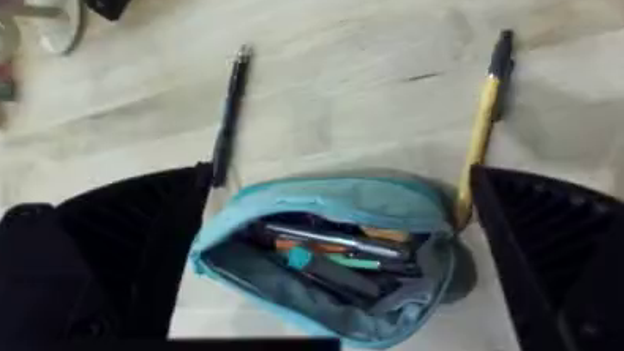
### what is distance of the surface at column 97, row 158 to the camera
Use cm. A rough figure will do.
That's 71 cm.

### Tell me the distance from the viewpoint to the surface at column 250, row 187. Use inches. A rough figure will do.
Roughly 22 in from the viewpoint.

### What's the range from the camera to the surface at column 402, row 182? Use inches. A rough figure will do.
Estimated at 18 in.

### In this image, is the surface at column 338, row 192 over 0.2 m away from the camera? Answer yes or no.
yes

